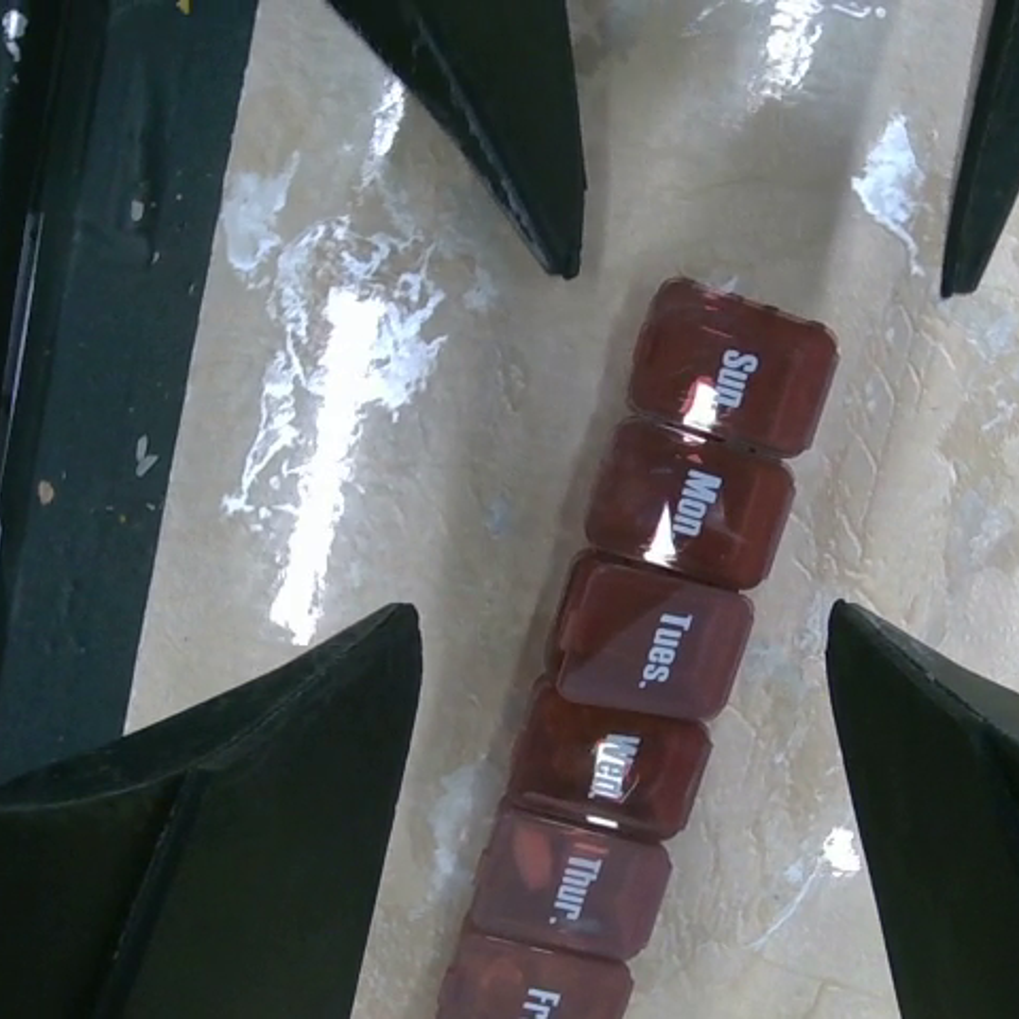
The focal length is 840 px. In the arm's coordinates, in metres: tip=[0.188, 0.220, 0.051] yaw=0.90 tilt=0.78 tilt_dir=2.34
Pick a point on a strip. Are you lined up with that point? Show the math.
Strip: at (669, 616)
Spot straight below the gripper: (613, 605)
Offset right in the image: about 0.011 m
Offset up in the image: about -0.003 m
Image right, in the arm's axes = (cos(yaw), sin(yaw)) = (cos(0.90), sin(0.90)) = (0.622, 0.783)
Image up, in the arm's axes = (-sin(yaw), cos(yaw)) = (-0.783, 0.622)
Move = offset right * image right + offset up * image up = 0.011 * (0.622, 0.783) + (-0.003) * (-0.783, 0.622) = (0.009, 0.007) m
Target = tip + move = (0.188, 0.220) + (0.009, 0.007) = (0.197, 0.227) m
Length of the move = sqrt(0.009^2 + 0.007^2) = 0.011 m
Lined up (within 0.02 m)? 0.011 < 0.02, so yes
